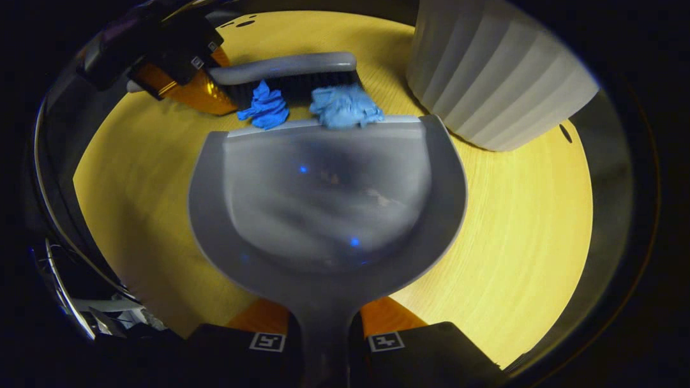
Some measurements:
Input: Is point (x=168, y=217) or point (x=272, y=61) the nearer one? Tell me briefly.
Output: Point (x=272, y=61).
Input: camera to point (x=454, y=168) longer than camera to point (x=366, y=138)? Return a boolean.
Output: False
Input: In this picture, how far from the camera is point (x=297, y=166)? Tell me briefly.
Output: Estimated at 15.4 centimetres.
Input: Is it the case that point (x=232, y=297) is closer to the camera than point (x=185, y=118)? Return a boolean.
Output: True
Input: Point (x=272, y=61) from point (x=232, y=297), distance? Tell me briefly.
Output: About 21.2 centimetres.
Input: What's the straight distance from point (x=168, y=217) over to point (x=366, y=138)? Answer in a sentence.
Output: It's about 20.0 centimetres.
Input: Can you measure point (x=454, y=168) to point (x=185, y=118)? Tell me briefly.
Output: Around 28.7 centimetres.
